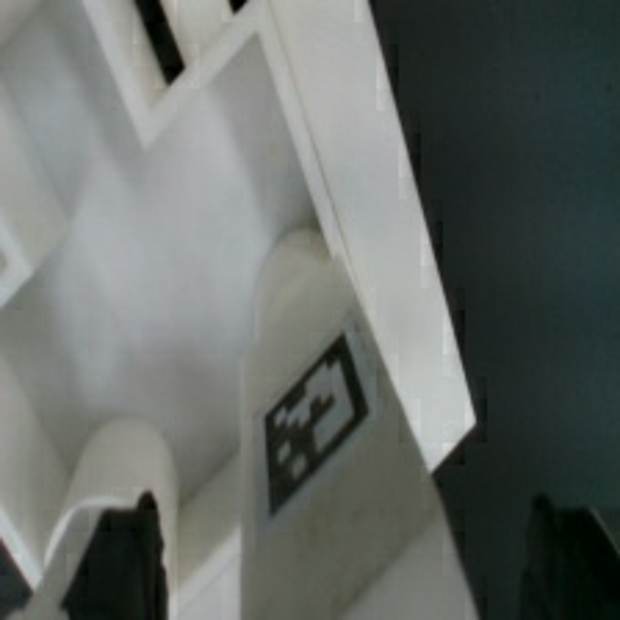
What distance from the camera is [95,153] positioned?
0.417ft

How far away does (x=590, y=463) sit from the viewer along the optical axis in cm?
18.3

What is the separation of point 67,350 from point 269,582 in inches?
3.91

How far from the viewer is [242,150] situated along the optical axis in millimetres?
134

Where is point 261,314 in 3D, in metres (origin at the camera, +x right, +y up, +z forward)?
(-0.016, -0.002, 0.129)

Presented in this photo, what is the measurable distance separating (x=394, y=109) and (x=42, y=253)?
0.302ft

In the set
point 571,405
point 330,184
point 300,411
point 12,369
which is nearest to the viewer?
point 300,411

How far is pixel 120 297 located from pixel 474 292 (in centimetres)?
12.0

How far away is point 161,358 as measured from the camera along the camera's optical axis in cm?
14.3

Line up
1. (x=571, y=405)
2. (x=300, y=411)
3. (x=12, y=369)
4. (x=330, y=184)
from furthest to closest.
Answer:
(x=571, y=405) > (x=12, y=369) > (x=330, y=184) > (x=300, y=411)

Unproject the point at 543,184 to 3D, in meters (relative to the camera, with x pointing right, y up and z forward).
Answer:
(0.080, 0.024, 0.154)

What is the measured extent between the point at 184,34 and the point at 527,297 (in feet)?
0.419

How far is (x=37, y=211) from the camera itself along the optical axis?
0.116 m

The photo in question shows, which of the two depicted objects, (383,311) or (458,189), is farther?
(458,189)

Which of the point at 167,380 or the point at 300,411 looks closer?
the point at 300,411

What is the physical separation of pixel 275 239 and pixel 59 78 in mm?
66

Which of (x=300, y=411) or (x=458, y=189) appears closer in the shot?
(x=300, y=411)

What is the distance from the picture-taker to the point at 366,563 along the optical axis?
2.40 inches

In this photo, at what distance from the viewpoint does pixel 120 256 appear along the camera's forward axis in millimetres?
134

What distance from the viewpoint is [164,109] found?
103mm

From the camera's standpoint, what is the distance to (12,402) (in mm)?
132

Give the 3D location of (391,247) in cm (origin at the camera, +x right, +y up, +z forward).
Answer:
(2.1, 0.9, 12.0)

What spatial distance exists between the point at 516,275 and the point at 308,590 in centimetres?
12.4
